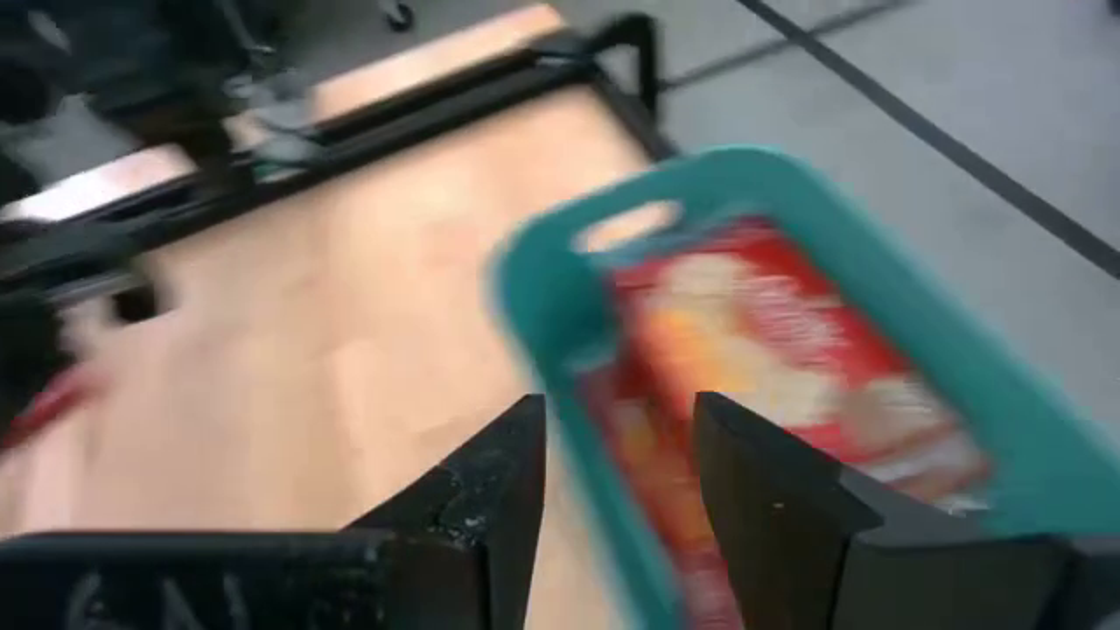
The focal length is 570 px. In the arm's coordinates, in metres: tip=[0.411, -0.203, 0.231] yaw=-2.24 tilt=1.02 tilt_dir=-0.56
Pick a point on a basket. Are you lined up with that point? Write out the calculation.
Basket: at (1056, 480)
Going straight down, the gripper lands at: (660, 610)
Error right in the picture ≈ 0.157 m
Error up in the picture ≈ 0.029 m
Picture right, in the arm's axes = (cos(yaw), sin(yaw)) = (cos(-2.24), sin(-2.24)) = (-0.620, -0.784)
Picture up, in the arm's axes = (-sin(yaw), cos(yaw)) = (0.784, -0.620)
Move = error right × picture right + error up × picture up = 0.157 × (-0.620, -0.784) + 0.029 × (0.784, -0.620) = (-0.075, -0.141) m
New position = tip + move = (0.411, -0.203) + (-0.075, -0.141) = (0.336, -0.344) m
Length of the move = √((-0.075)² + (-0.141)²) = 0.160 m
Lined up (within 0.02 m)? 0.160 ≥ 0.02, so no
